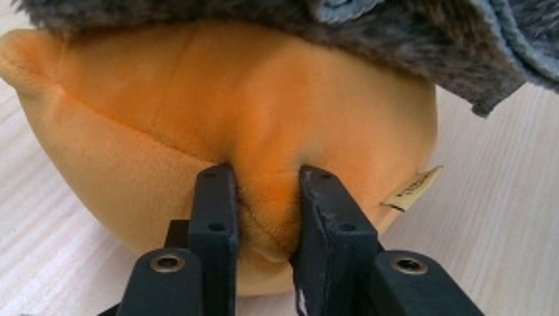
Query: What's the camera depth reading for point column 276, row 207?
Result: It's roughly 8.7 centimeters from the lens.
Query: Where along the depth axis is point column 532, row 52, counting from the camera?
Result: 10.9 centimeters.
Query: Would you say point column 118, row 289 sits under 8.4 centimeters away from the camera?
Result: No.
